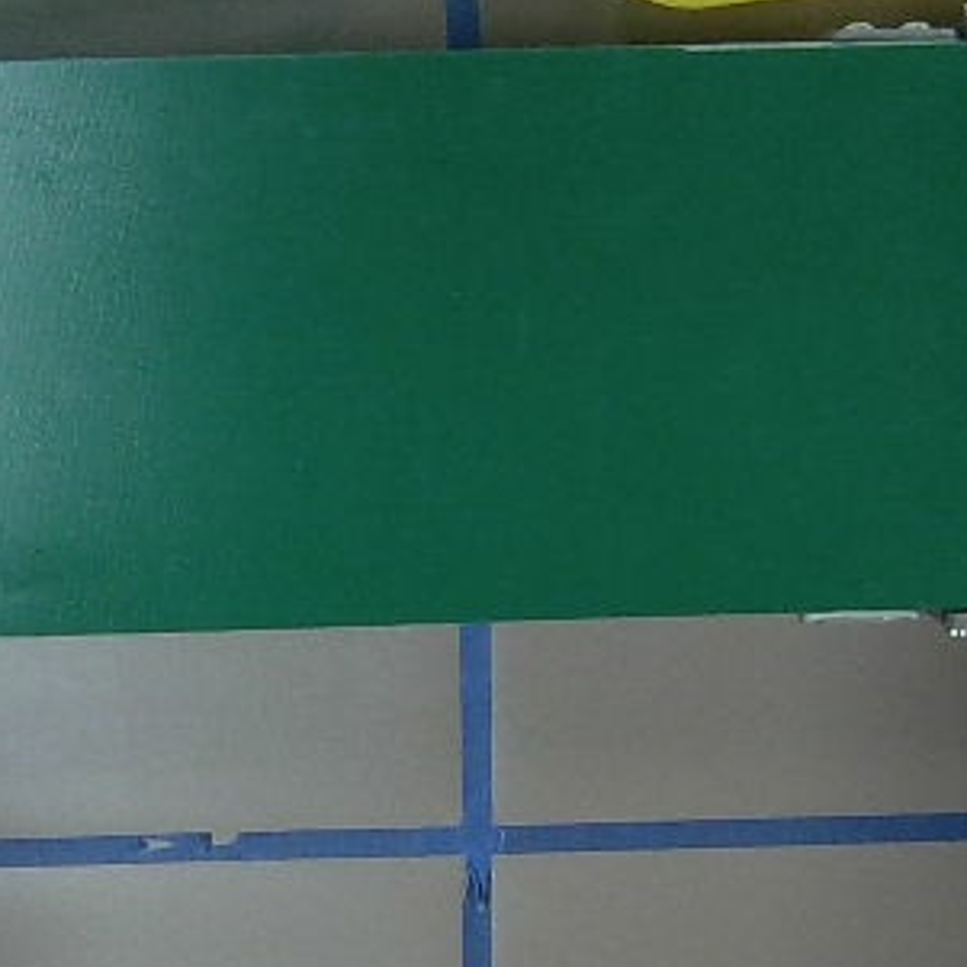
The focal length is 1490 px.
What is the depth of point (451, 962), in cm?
50.5
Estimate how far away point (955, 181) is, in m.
0.387
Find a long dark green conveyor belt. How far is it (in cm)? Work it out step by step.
Location: (229, 342)
Endpoints: (355, 54), (370, 620)
Span in the image = √((370 − 355)² + (620 − 54)²) = 566 px
True span ≈ 14.7 cm
Distance from the camera = focal length × true span / span in the image = 1490 × 14.7 / 566 = 38.7 cm
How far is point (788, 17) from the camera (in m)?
0.439
